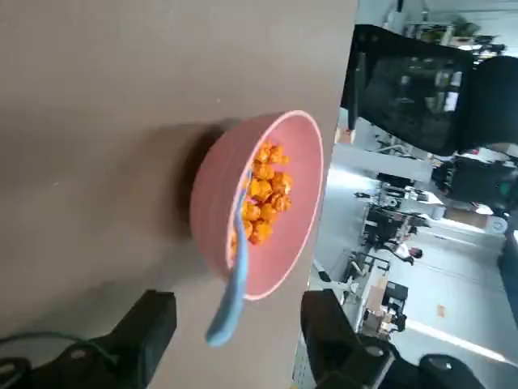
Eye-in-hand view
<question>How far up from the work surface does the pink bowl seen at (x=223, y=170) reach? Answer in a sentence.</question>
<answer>It stands 0.056 m high.</answer>
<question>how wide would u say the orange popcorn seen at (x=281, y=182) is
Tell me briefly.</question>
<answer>Maybe 0.018 m.</answer>
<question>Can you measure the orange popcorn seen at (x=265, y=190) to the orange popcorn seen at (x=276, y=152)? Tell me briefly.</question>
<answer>Around 0.034 m, point to point.</answer>
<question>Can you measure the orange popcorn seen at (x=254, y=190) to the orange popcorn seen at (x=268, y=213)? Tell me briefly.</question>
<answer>0.026 m</answer>
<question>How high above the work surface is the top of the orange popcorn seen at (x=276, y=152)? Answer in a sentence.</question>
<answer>It reaches 0.031 m.</answer>
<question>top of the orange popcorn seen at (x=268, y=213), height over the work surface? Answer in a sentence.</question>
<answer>It reaches 0.032 m.</answer>
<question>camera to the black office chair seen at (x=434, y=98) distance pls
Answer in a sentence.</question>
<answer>Its depth is about 1.103 m.</answer>
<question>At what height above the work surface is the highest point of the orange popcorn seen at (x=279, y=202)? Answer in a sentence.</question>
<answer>It reaches 0.038 m.</answer>
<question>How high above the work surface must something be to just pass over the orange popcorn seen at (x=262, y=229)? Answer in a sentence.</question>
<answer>Its top is 0.032 m up.</answer>
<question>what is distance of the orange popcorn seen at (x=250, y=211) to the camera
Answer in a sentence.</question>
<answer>Its depth is about 0.258 m.</answer>
